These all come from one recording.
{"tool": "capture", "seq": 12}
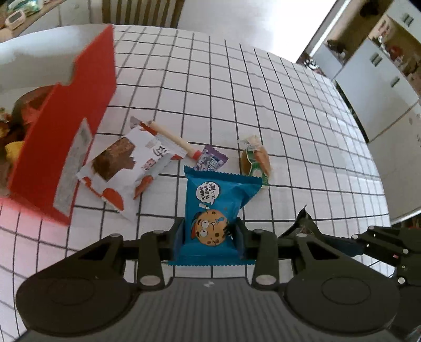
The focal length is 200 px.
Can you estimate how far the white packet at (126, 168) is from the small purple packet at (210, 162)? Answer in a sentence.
My estimate is 8.9 cm.

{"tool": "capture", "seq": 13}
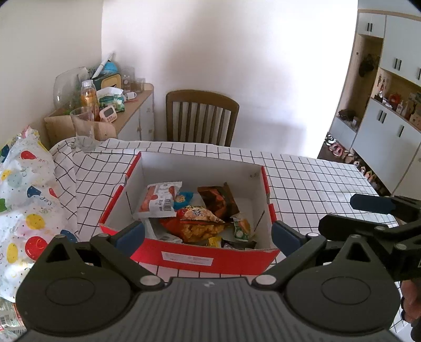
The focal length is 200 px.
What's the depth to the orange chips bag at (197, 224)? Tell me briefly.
Close to 31.3 cm.

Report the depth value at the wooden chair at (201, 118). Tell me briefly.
Estimated at 119.3 cm.

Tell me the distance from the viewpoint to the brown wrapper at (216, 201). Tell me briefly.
Roughly 39.1 cm.

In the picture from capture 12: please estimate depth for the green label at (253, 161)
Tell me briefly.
Approximately 21.0 cm.

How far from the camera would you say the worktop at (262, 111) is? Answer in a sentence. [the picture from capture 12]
It's about 30.2 cm away.

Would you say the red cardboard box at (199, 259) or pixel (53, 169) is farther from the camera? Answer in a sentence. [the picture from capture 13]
I'd go with pixel (53, 169).

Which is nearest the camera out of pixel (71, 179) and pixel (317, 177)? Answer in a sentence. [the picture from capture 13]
Pixel (71, 179) is closer to the camera.

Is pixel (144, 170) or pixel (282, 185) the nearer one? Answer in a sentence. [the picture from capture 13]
I'd say pixel (144, 170).

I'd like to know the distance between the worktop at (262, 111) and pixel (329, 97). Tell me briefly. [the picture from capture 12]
26.0 cm

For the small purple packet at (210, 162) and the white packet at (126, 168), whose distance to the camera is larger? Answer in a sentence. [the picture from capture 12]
It would be the small purple packet.

